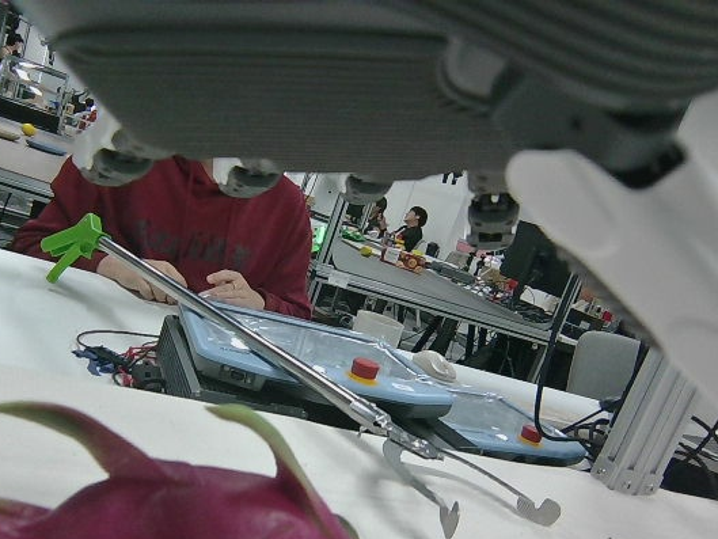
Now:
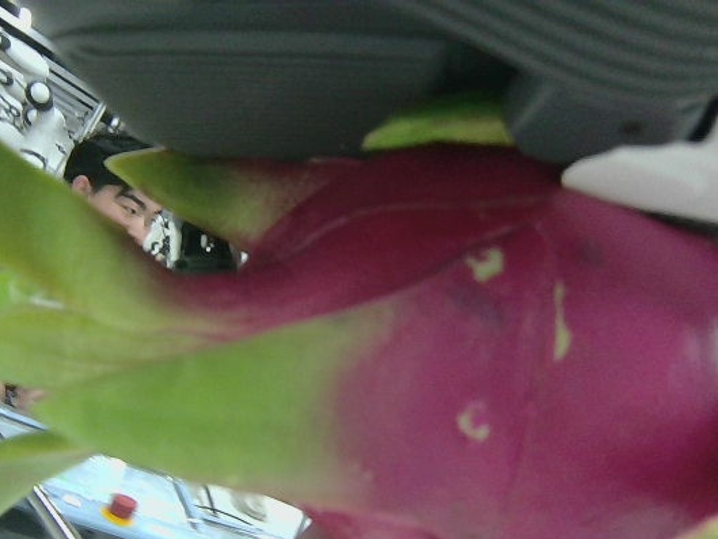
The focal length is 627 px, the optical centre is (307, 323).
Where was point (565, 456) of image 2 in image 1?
out of view
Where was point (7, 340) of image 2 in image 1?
out of view
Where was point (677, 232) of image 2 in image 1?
out of view
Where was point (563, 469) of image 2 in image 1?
out of view
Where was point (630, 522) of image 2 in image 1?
out of view
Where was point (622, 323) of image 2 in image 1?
out of view
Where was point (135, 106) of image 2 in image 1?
on the gripper
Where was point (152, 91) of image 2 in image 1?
on the gripper
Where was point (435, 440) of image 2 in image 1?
out of view
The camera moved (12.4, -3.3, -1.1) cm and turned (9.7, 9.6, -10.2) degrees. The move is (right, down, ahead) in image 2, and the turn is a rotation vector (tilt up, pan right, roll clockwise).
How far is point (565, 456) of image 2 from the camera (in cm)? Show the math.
Match in image 1: out of view, so can't triangulate
Depth by eye ~ 8.1 cm
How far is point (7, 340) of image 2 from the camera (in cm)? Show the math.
Match in image 1: out of view, so can't triangulate
Depth by eye ~ 10.0 cm
